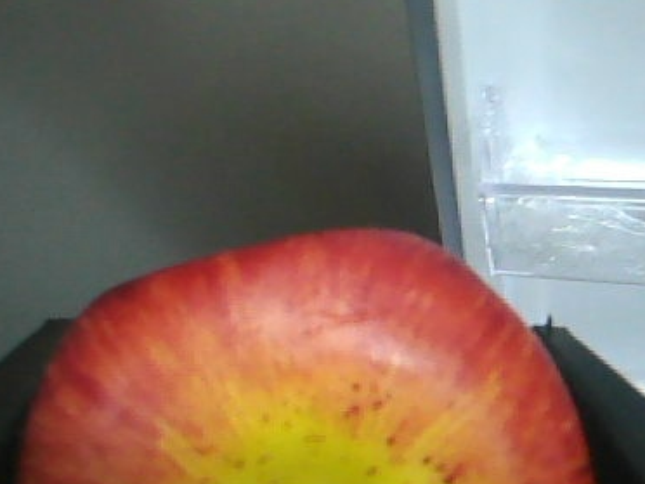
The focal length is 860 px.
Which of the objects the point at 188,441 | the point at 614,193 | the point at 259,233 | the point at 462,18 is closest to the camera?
the point at 188,441

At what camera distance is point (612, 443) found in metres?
0.088

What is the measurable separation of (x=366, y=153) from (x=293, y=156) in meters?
0.135

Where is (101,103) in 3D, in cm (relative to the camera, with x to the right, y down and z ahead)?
(-46.0, -28.8, 175.8)

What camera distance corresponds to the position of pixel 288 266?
94 millimetres

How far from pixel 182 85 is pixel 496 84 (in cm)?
134.8

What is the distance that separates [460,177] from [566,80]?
0.085 metres

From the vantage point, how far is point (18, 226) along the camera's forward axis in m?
1.576

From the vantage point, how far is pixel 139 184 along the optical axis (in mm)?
1581

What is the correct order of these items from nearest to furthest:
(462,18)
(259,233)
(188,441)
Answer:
(188,441) → (462,18) → (259,233)

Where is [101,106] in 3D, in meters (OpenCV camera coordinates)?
(-0.457, -0.279, 1.750)

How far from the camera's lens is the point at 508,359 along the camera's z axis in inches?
3.64

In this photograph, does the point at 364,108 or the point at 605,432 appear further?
the point at 364,108

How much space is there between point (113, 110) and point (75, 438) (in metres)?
1.725

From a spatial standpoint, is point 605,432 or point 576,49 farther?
point 576,49

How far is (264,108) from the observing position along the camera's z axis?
1.663 metres

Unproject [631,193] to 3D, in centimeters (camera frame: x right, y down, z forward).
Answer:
(17.8, -2.8, 49.7)

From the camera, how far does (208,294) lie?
93 millimetres

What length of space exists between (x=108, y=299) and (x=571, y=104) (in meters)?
0.445

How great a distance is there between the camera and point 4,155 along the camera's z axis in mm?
1716

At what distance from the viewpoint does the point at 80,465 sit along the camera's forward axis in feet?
0.284

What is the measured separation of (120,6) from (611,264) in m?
1.709

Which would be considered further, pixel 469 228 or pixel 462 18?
pixel 469 228
